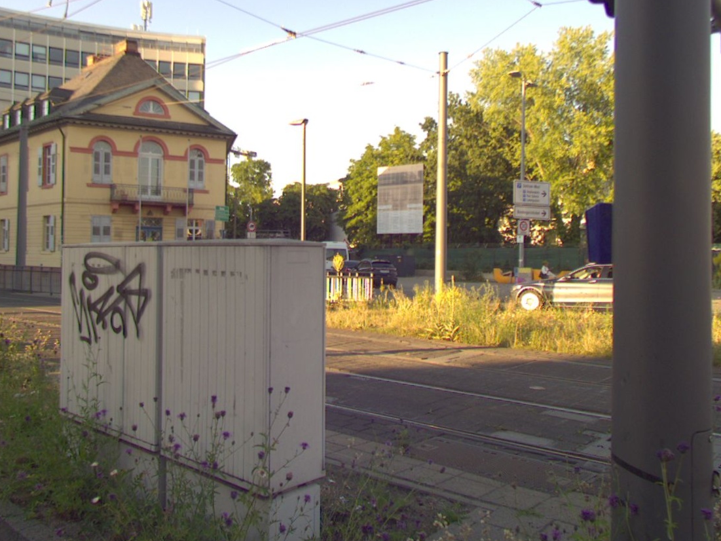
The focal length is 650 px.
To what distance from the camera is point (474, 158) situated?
61770 mm

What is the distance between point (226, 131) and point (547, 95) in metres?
29.0

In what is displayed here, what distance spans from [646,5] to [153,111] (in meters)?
44.6

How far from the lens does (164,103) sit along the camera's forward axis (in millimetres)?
37663

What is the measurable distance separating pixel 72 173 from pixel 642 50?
37.4 m

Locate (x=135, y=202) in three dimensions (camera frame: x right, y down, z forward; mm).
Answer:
(-13144, -3859, 37003)

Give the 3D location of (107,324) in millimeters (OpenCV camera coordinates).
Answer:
(-5430, 1122, 13588)

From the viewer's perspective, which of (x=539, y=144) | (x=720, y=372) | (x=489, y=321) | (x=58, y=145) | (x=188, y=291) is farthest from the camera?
(x=539, y=144)

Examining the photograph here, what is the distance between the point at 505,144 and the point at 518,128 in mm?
3078

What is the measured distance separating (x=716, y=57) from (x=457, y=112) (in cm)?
6346

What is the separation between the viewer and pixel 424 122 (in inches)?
2678

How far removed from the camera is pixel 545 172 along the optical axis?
57.4 metres

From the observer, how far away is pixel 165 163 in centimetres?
3784

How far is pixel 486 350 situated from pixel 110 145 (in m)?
31.2

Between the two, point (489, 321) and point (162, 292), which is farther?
point (489, 321)

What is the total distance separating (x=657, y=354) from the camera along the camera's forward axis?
401 inches

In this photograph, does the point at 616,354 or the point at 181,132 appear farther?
the point at 181,132

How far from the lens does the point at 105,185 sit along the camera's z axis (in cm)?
3602

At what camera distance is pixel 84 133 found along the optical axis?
35244 mm

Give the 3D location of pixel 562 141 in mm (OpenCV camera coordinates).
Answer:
(16518, -10427, 55338)

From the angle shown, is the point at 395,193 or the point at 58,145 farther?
the point at 395,193

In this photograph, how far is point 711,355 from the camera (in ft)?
32.2

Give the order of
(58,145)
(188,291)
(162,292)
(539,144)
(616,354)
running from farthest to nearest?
(539,144), (58,145), (616,354), (162,292), (188,291)
